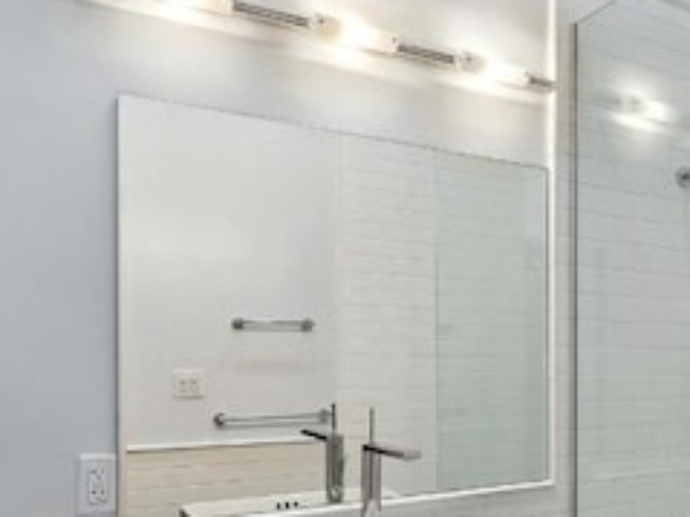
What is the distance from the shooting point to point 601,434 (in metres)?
2.06

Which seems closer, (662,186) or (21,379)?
(21,379)

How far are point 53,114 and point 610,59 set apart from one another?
1.39 m

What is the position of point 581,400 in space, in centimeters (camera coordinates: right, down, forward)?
(67, 40, 210)

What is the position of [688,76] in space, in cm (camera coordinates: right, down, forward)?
(89, -47, 198)

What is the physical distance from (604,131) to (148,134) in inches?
46.6

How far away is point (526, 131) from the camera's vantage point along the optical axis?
2.16 m

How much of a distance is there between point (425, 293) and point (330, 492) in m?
0.54

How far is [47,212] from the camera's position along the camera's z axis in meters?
1.66

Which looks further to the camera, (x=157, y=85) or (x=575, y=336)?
(x=575, y=336)

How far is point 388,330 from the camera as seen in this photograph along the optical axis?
191 cm

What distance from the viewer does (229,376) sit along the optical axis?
5.73ft

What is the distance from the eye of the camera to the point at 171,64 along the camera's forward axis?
1.79 metres

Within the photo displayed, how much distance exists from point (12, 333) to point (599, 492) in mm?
1455

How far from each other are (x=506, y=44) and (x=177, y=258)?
104 centimetres

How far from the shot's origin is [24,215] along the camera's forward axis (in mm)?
1644

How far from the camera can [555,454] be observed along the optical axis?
205 centimetres

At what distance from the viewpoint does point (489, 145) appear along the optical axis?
2.11 meters

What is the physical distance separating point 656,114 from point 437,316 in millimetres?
798

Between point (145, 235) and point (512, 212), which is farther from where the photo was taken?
point (512, 212)

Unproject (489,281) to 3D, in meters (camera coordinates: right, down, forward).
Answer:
(0.39, 0.06, 2.07)
